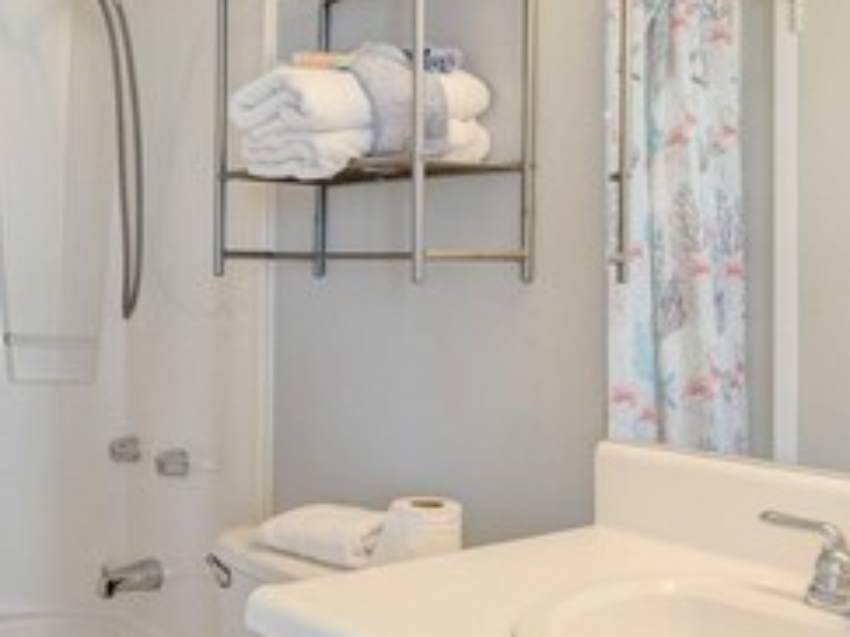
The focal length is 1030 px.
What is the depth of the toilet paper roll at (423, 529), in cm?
135.7
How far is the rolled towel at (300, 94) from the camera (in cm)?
137.6
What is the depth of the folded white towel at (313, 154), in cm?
140.1
